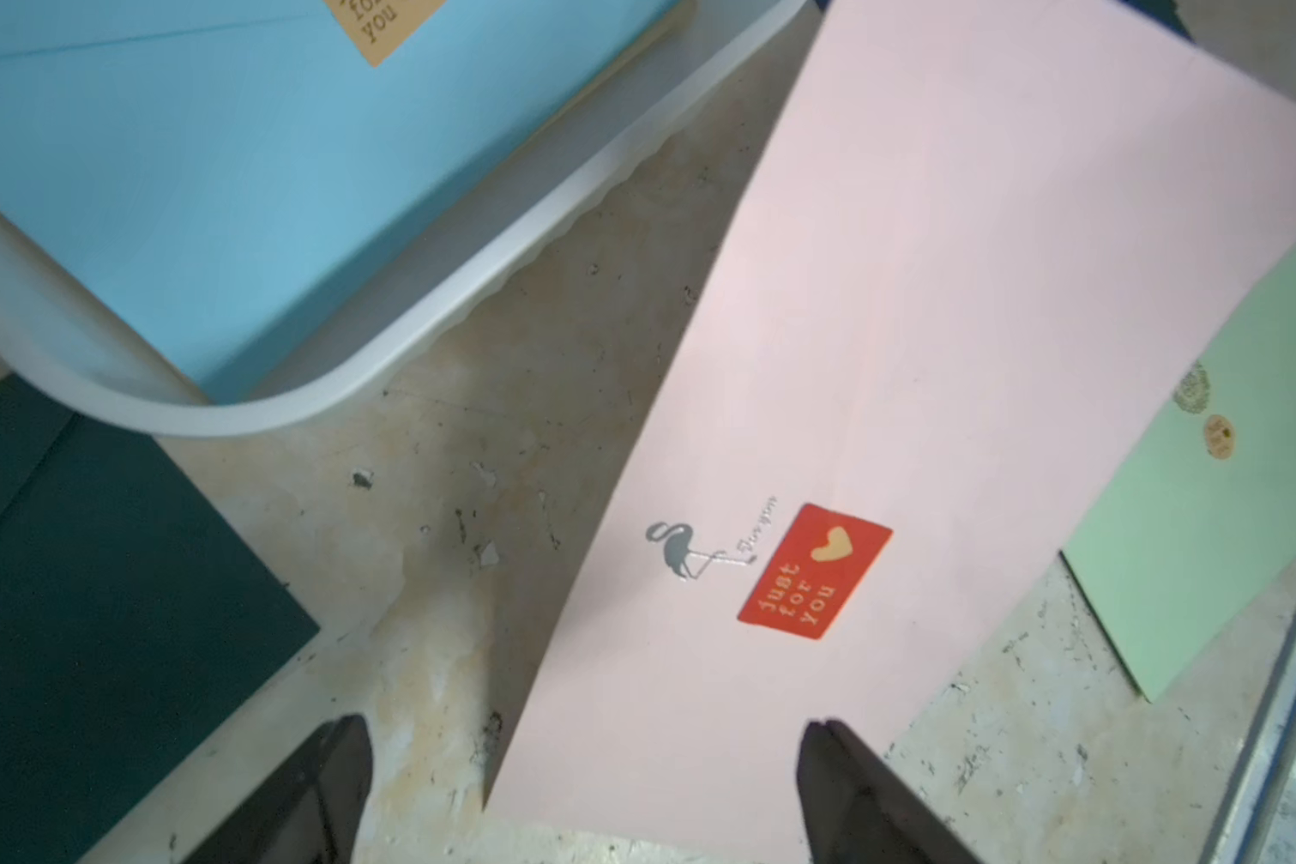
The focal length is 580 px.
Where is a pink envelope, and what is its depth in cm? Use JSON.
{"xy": [1028, 193], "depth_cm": 10.6}
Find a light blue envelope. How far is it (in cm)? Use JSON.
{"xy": [114, 57], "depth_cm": 13.9}
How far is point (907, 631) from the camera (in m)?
0.148
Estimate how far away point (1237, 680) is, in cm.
25.0
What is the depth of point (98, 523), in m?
0.166
